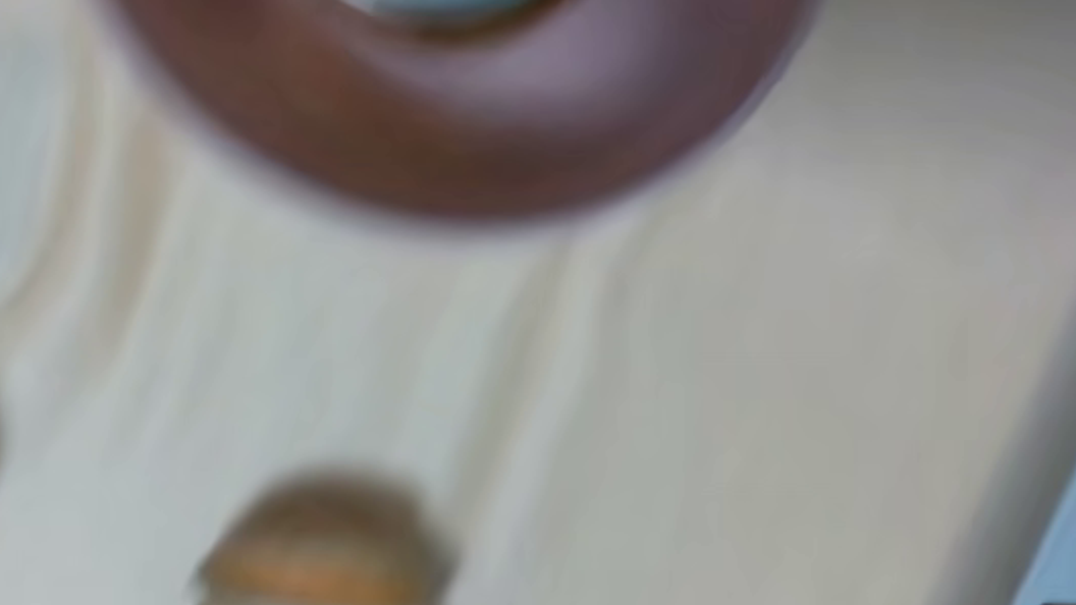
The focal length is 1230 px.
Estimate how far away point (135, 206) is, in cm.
31.3
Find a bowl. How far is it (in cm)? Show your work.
Position in the image: (459, 123)
Edge pixels: (164, 69), (769, 69)
Size in pixels = 769 − 164 = 605 px
Real size ≈ 13.6 cm
Depth = focal length × real size ÷ size in pixels = 1230 × 13.6 ÷ 605 = 27.6 cm
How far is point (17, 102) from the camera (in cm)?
30.8
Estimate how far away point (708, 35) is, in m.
0.295
